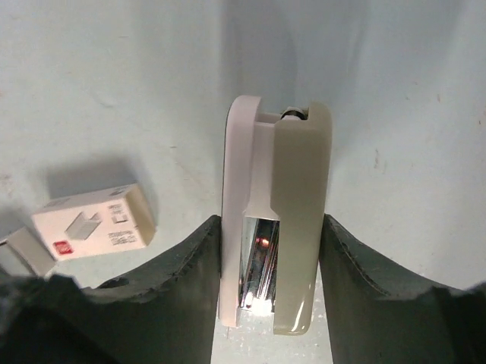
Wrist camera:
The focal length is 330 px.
What depth would a depth sensor at the camera report for the held stapler seen at 300,201? Tell me briefly. Answer: Somewhere near 0.117 m.
What is the direct line distance between the held stapler seen at 300,201 and pixel 266,135? Tell me briefly. Answer: Approximately 0.026 m.
What is the distance between the camera and pixel 266,135? Tell me briefly. Answer: About 0.112 m.
Of pixel 267,342 and pixel 314,56, which has the smaller depth? Tell me briefly. Answer: Pixel 314,56, I think.
In the actual world, pixel 267,342 is how far from pixel 314,56? Tell me briefly. Answer: Looks like 0.181 m.
